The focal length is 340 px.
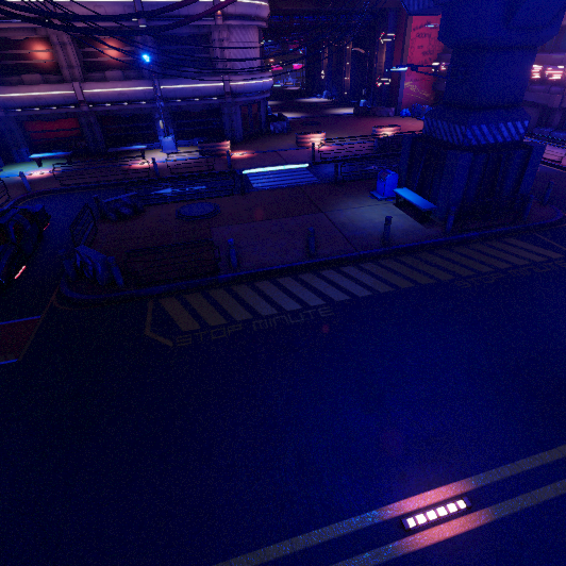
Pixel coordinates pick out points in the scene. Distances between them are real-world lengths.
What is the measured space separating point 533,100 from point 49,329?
3293 cm

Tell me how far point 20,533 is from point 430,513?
21.4 feet

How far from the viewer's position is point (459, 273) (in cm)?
1098

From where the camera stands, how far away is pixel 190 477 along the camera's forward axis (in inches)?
243

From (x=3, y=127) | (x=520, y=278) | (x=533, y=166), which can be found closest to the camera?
(x=520, y=278)

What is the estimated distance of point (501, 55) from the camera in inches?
456

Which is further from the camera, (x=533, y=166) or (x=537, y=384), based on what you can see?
(x=533, y=166)

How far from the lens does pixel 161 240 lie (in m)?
13.6

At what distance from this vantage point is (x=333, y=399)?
731cm

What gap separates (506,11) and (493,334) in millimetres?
10494

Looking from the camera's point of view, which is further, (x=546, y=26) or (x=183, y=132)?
(x=183, y=132)

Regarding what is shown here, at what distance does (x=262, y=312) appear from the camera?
9.89 m

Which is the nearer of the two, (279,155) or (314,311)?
(314,311)

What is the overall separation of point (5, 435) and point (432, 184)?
15.8 metres

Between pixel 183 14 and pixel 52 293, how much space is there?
68.7ft

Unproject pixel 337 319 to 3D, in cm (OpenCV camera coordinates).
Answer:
(155, 102, 945)

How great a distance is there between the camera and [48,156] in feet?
76.5

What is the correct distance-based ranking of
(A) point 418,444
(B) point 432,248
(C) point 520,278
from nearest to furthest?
(A) point 418,444 → (C) point 520,278 → (B) point 432,248

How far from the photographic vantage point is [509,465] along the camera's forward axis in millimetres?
5947

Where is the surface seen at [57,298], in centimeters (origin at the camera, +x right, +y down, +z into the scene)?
(-704, 48, 1101)

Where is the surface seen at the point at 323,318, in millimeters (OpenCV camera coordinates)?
(1169, 995, 9516)

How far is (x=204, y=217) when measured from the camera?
15211 millimetres

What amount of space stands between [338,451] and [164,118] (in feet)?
87.7
